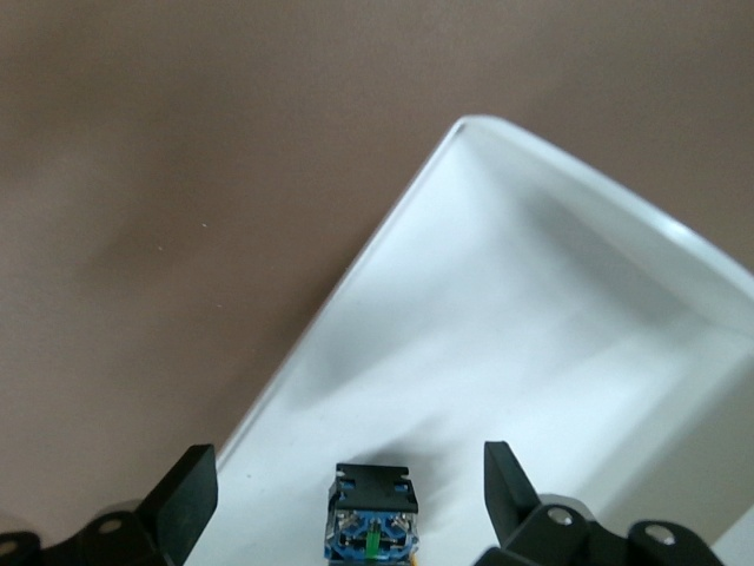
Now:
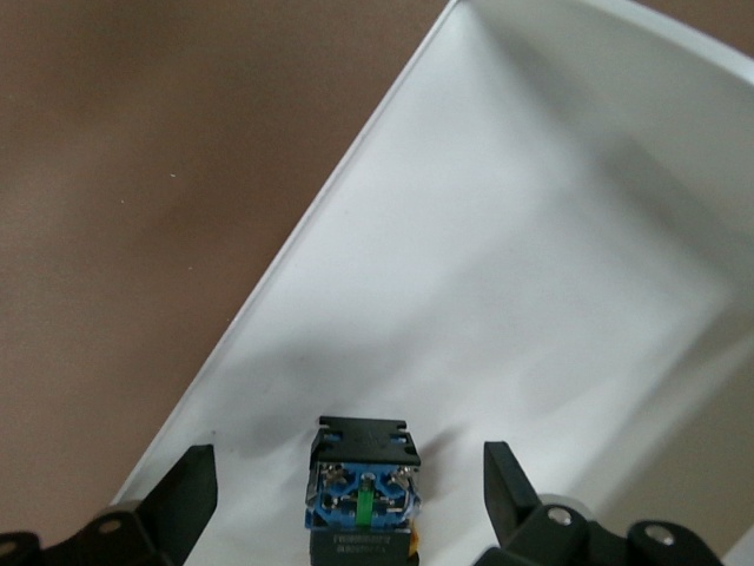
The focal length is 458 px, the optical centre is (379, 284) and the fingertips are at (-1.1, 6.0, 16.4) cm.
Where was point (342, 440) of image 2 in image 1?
[354, 488]
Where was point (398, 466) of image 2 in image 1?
[400, 513]
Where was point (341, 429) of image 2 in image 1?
[353, 477]
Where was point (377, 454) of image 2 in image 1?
[383, 502]
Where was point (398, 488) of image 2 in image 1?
[400, 530]
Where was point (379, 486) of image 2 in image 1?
[384, 528]
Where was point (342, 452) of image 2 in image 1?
[354, 500]
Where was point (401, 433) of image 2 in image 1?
[403, 480]
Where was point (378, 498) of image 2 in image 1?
[384, 537]
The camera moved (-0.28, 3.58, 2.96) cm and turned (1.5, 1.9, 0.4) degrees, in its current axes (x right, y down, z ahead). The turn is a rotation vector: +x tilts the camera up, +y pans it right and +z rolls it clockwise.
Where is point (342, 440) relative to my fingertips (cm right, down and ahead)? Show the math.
In image 1: (354, 488)
Lens distortion: small
Corrected for the turn = (354, 488) rotated by (-1.5, -1.9, -0.4) degrees = (340, 503)
Disparity in y = 503 − 440 = 63 px
Pixels from centre = 503 − 284 = 219 px
Depth = (focal length × move down − pixels from centre × move ahead) / disparity = (458 × 3.58 − 219 × 2.96) / 63 = (1639.64 − 648.24) / 63 = 991.4 / 63 = 15.7 cm
Right of the camera = (x − centre x) × depth / focal length = (342 − 379) × 15.7 / 458 = -1.3 cm
Down from the camera = (y − centre y) × depth / focal length = (440 − 284) × 15.7 / 458 = 5.3 cm
Offset = (right, down, depth) − fingertips = (-1.3, 5.3, 15.7) − (-1.1, 6.0, 16.4) = (-0.2, -0.7, -0.7) cm
Between the fingers? yes
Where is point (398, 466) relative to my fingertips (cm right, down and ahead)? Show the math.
In image 1: (400, 513)
Lens distortion: small
Corrected for the turn = (400, 513) rotated by (-1.5, -1.9, -0.4) degrees = (387, 528)
Disparity in y = 528 − 466 = 62 px
Pixels from centre = 528 − 284 = 244 px
Depth = (focal length × move down − pixels from centre × move ahead) / disparity = (458 × 3.58 − 244 × 2.96) / 62 = (1639.64 − 722.24) / 62 = 917.4 / 62 = 14.8 cm
Right of the camera = (x − centre x) × depth / focal length = (398 − 379) × 14.8 / 458 = 0.6 cm
Down from the camera = (y − centre y) × depth / focal length = (466 − 284) × 14.8 / 458 = 5.9 cm
Offset = (right, down, depth) − fingertips = (0.6, 5.9, 14.8) − (-1.1, 6.0, 16.4) = (1.7, -0.1, -1.6) cm
Between the fingers? yes
